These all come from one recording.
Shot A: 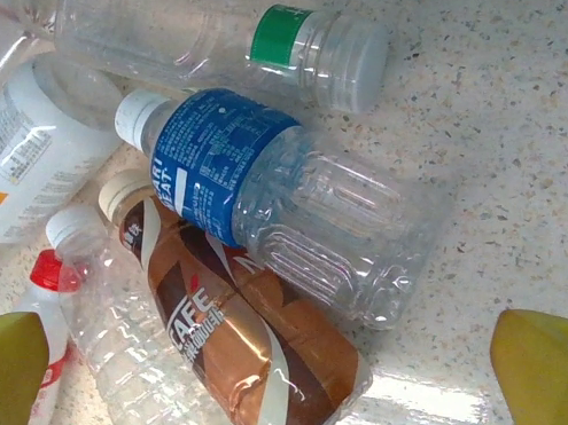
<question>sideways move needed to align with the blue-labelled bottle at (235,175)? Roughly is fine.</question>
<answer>Left by 12 millimeters</answer>
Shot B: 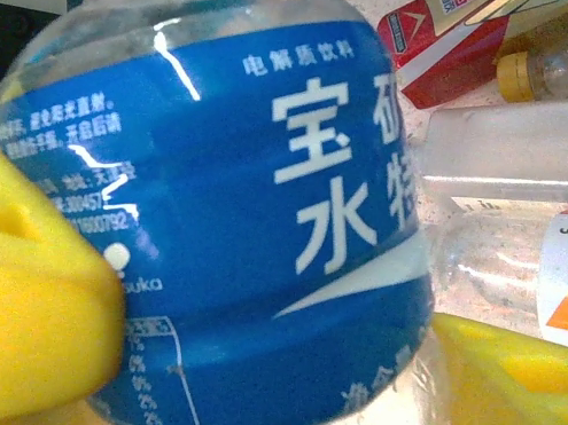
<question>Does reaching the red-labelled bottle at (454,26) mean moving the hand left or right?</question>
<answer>Right</answer>
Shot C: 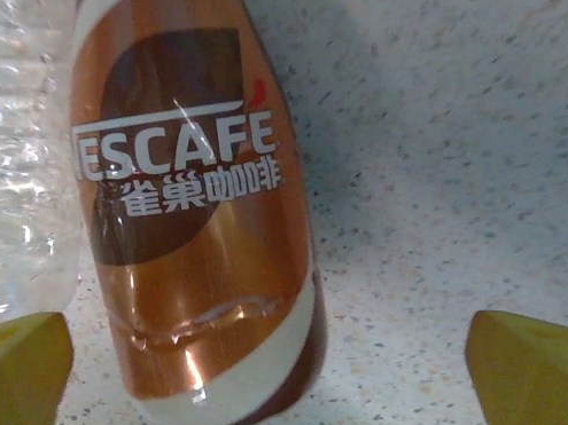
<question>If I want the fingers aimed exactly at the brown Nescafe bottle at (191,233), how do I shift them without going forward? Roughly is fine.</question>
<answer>Left by 16 millimeters and up by 19 millimeters</answer>
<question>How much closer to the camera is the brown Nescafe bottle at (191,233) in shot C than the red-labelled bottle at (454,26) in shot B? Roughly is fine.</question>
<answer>180 millimeters</answer>
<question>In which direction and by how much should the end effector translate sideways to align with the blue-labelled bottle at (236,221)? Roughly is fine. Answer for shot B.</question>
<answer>Left by 4 millimeters</answer>
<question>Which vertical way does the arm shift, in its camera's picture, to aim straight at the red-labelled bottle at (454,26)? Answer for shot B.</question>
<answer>Up</answer>
